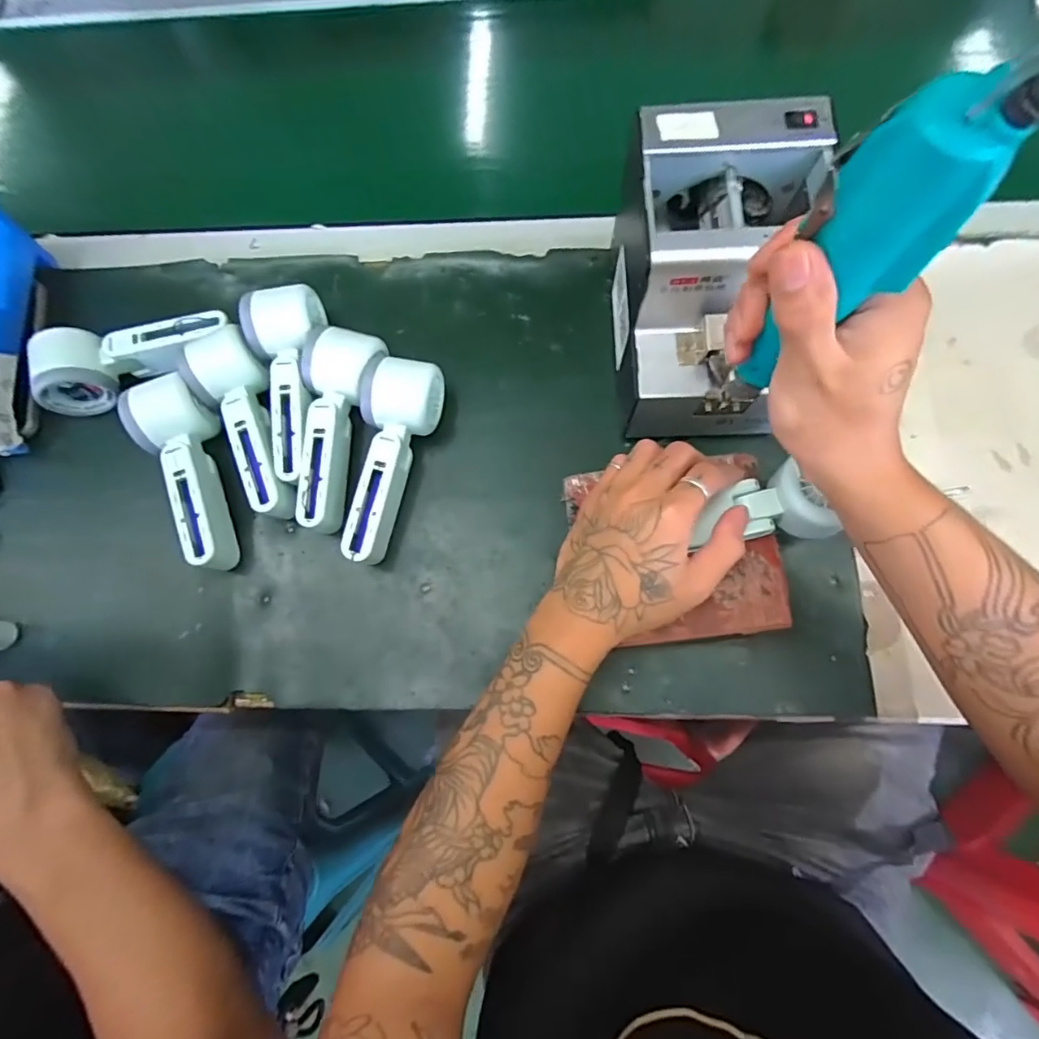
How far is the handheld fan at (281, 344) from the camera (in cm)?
44.0
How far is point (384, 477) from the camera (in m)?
0.400
